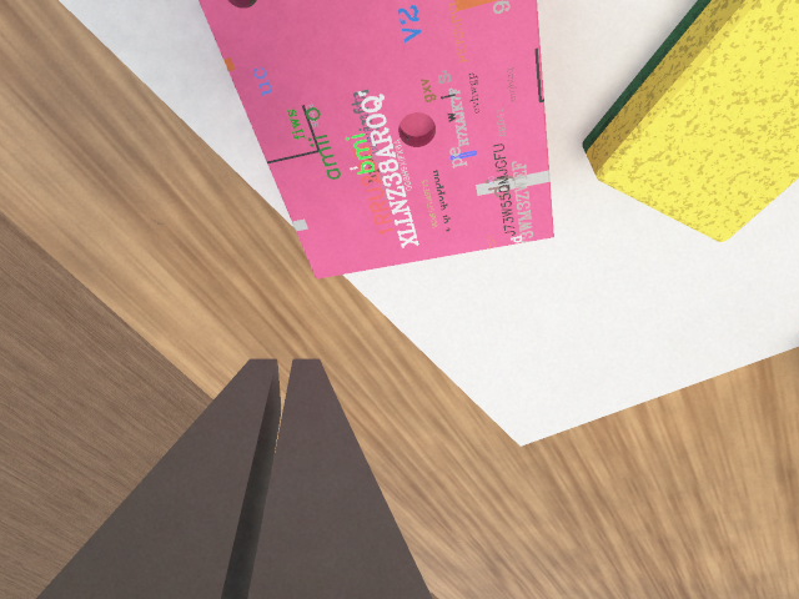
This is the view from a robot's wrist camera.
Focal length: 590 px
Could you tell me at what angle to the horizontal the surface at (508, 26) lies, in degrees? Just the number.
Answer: 0
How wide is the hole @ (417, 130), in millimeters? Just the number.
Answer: 12
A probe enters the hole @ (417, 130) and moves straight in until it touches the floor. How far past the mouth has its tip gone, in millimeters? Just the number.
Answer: 7
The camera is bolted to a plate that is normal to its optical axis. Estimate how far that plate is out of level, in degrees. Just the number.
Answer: 42
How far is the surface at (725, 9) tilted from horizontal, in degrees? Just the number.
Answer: 90
